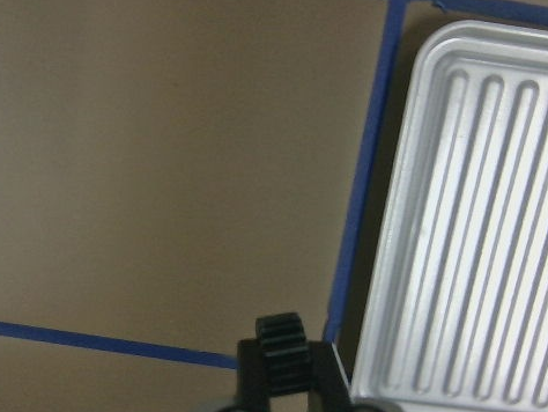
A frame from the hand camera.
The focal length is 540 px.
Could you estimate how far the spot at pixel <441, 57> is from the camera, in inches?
approximately 11.8 inches
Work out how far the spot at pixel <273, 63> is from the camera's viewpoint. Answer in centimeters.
approximately 29.9 centimeters
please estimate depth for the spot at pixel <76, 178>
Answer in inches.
approximately 12.4 inches
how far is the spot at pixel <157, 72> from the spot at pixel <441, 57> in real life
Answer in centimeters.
approximately 15.8 centimeters
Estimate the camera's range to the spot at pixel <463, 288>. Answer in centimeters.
approximately 34.2 centimeters
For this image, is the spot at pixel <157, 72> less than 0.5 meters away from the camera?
yep
